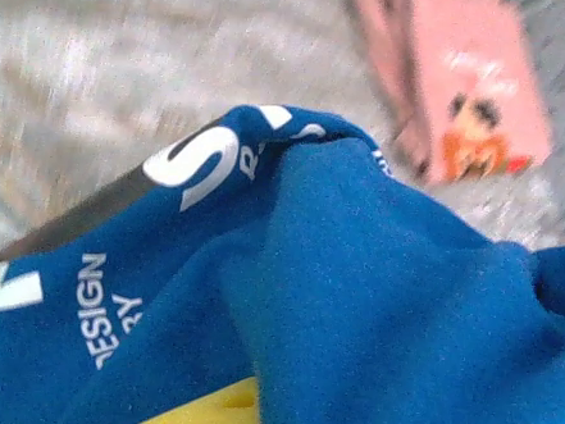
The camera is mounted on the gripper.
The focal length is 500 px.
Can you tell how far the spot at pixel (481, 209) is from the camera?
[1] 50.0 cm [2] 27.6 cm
1
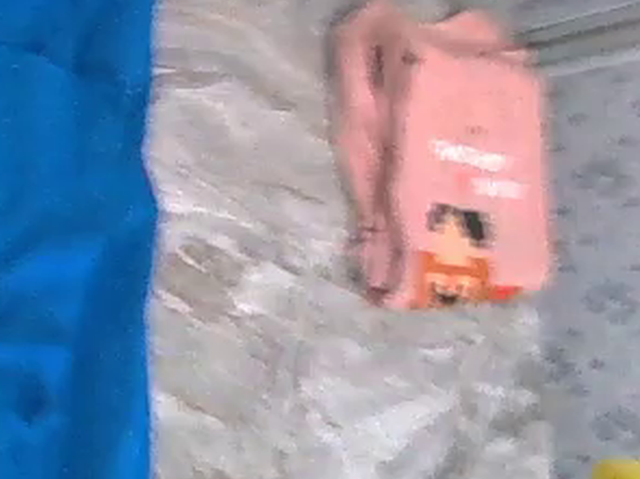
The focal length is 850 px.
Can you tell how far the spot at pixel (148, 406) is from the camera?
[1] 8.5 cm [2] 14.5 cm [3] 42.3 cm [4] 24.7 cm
3
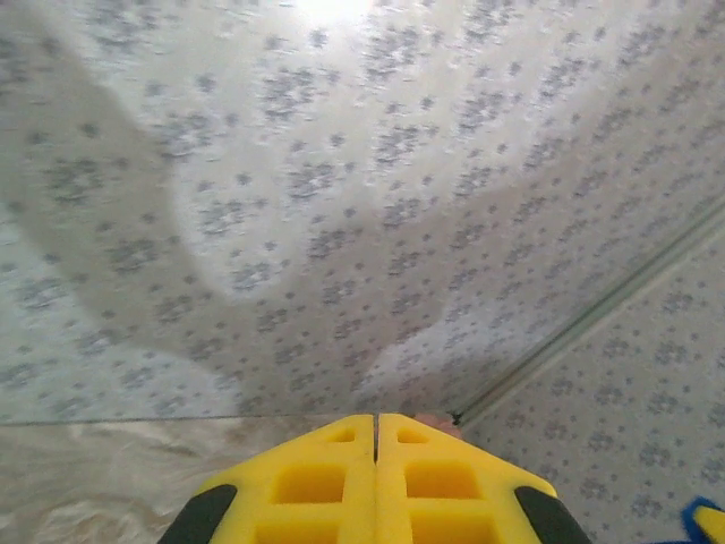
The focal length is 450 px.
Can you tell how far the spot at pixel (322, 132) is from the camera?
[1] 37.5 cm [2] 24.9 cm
1
